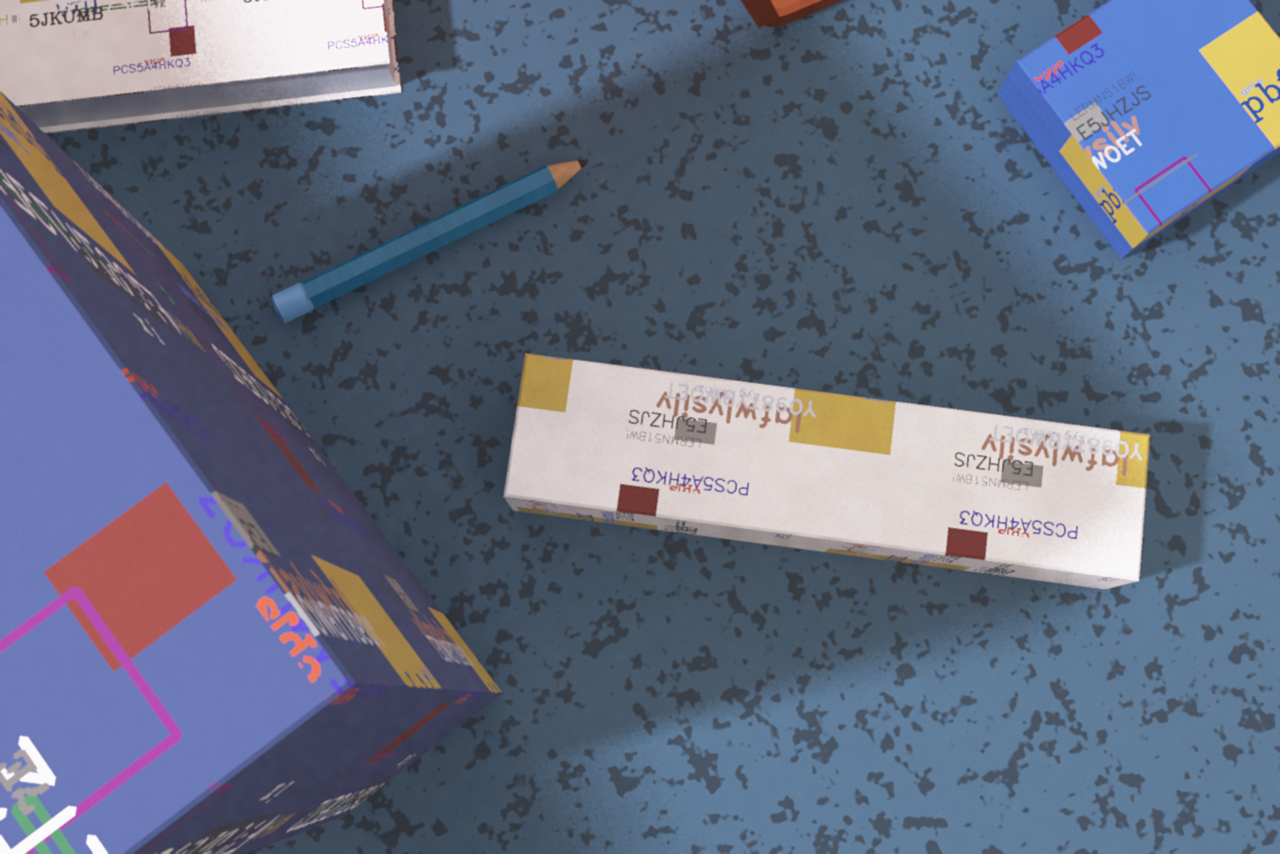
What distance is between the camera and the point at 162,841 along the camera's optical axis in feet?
0.804

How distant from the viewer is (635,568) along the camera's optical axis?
494mm

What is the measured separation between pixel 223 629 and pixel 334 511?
0.160m

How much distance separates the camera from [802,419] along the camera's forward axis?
466 mm

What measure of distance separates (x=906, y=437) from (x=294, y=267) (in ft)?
0.690

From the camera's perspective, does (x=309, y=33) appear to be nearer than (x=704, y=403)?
No

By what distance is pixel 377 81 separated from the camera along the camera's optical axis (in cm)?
51.7

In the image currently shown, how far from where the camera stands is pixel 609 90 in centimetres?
52.3

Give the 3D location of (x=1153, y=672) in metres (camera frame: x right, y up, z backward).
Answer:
(0.164, -0.078, -0.488)

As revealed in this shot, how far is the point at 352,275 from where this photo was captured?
50.2 centimetres

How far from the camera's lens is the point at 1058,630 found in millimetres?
490

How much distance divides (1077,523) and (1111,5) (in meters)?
0.172

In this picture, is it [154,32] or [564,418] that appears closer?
[564,418]

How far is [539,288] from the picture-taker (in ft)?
1.675

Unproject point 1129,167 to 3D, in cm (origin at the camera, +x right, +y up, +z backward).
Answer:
(15.6, 8.3, -48.7)

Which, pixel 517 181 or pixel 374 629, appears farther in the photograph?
pixel 517 181

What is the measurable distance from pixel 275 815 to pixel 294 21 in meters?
0.278
